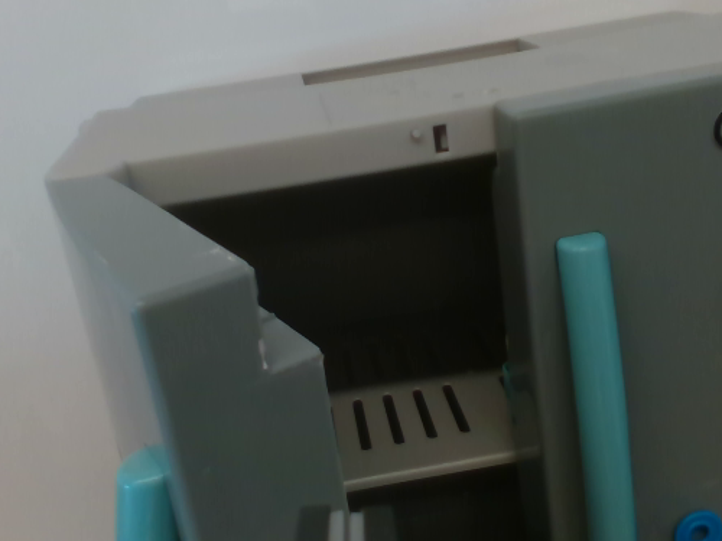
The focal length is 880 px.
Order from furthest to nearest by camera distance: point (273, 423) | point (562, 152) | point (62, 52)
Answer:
1. point (62, 52)
2. point (562, 152)
3. point (273, 423)

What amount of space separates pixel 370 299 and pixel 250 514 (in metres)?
0.361

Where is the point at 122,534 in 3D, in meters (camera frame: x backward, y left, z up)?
(-0.246, 0.066, -0.073)

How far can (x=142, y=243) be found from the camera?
0.838 feet

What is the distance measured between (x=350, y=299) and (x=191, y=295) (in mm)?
380

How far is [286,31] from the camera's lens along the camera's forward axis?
539mm

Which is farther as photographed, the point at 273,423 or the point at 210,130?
the point at 210,130

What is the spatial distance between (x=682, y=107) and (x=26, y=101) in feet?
1.185

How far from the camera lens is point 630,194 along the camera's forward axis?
35.2 cm

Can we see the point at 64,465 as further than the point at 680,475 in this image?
Yes

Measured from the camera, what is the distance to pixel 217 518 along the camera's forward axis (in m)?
0.237

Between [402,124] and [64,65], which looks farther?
[64,65]

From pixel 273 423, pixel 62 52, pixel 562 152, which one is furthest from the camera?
pixel 62 52

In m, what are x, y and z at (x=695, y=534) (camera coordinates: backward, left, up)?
(-0.398, -0.148, -0.117)

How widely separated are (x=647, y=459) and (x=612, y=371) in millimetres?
61

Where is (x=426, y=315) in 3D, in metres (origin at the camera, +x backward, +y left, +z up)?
(-0.599, -0.045, -0.030)

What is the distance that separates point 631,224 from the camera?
355mm

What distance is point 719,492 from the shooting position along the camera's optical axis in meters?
0.396

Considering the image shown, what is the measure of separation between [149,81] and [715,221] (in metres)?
0.331

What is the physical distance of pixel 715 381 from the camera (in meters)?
0.380

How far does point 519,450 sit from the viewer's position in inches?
17.12

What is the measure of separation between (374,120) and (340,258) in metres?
0.221

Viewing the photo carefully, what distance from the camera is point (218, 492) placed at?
0.771 feet
